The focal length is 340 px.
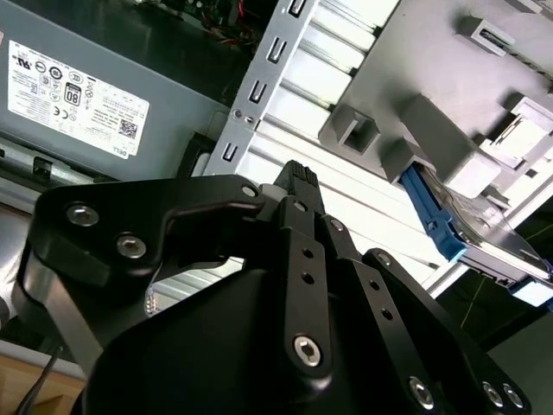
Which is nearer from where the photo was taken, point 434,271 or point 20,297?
point 20,297

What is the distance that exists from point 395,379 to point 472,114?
1.119 ft

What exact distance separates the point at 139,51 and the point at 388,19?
0.220 m

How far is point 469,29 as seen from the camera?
0.283 metres

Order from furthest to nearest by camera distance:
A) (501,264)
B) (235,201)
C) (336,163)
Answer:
1. (336,163)
2. (501,264)
3. (235,201)

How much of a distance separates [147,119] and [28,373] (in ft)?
2.663

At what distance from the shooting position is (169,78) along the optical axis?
18.8cm

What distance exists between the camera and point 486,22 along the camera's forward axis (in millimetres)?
274

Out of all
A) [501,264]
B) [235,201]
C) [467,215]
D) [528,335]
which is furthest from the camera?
[528,335]

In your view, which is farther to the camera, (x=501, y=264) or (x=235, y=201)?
(x=501, y=264)

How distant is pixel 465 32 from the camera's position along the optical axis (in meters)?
0.289

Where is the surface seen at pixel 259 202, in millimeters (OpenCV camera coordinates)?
(-5, -1, 112)

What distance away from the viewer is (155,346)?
0.196ft

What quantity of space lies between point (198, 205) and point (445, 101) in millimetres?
317

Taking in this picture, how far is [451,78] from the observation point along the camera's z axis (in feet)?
1.047

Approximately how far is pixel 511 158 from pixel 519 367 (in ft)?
5.897

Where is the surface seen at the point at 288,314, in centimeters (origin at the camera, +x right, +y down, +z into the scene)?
(0.3, 2.2, 7.0)

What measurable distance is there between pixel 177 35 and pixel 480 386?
277mm

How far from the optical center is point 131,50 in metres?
0.194

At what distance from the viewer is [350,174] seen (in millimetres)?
389

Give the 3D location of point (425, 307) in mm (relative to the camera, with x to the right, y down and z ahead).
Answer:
(45, 31, 102)

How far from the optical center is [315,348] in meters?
0.066

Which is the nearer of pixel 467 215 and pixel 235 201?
pixel 235 201
